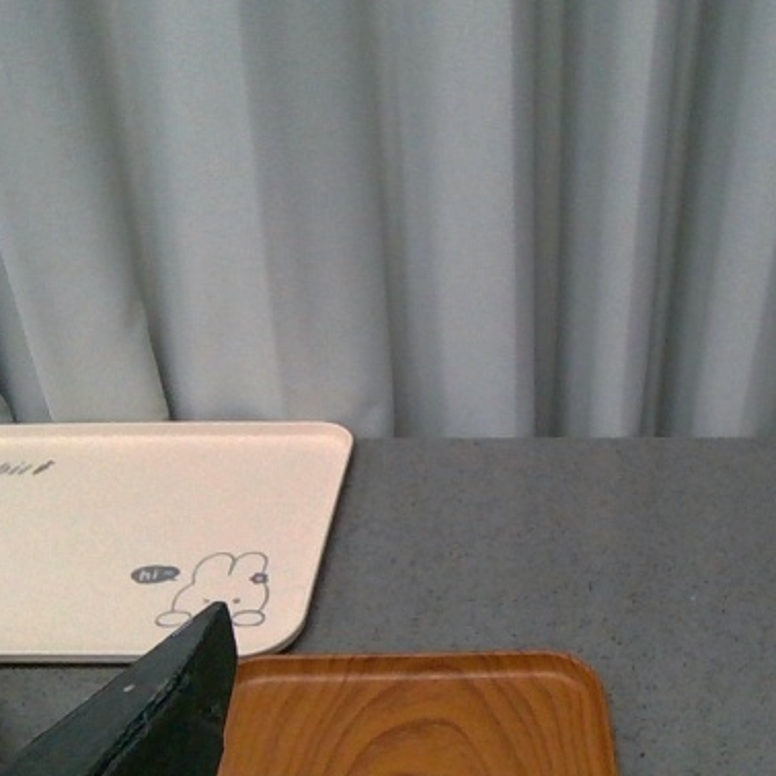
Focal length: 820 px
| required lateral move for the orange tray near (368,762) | left |
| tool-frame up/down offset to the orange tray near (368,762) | down 284 millimetres |
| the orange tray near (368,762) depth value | 418 millimetres |
